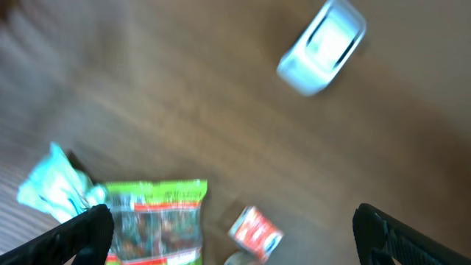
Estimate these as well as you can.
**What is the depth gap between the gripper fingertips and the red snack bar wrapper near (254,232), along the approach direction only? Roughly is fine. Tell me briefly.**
Roughly 19 centimeters.

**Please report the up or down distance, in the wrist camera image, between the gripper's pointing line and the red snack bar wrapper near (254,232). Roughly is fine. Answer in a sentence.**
That's 23 centimeters down, gripper frame.

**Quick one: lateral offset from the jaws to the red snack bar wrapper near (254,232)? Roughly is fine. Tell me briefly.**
3 centimeters right.

